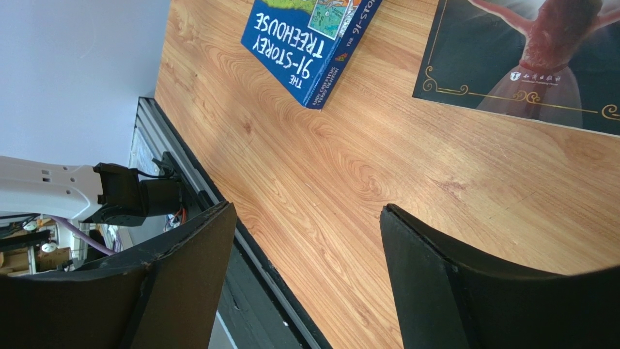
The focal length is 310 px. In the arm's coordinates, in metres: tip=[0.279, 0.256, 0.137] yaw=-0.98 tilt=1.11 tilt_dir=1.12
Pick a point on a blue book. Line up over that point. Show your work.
Blue book: pixel (302, 34)
Where the gripper would land: (422, 195)
Gap right in the image ≈ -0.100 m
Gap up in the image ≈ 0.145 m
Image right, in the arm's axes = (cos(yaw), sin(yaw)) = (cos(-0.98), sin(-0.98)) = (0.557, -0.830)
Image up, in the arm's axes = (-sin(yaw), cos(yaw)) = (0.830, 0.557)
Move = gap right × image right + gap up × image up = -0.100 × (0.557, -0.830) + 0.145 × (0.830, 0.557) = (0.065, 0.164) m
Goal = tip + move = (0.279, 0.256) + (0.065, 0.164) = (0.344, 0.420) m
Distance to move = √(0.065² + 0.164²) = 0.176 m
Lined up before the move (within 0.02 m)? 0.176 ≥ 0.02, so no
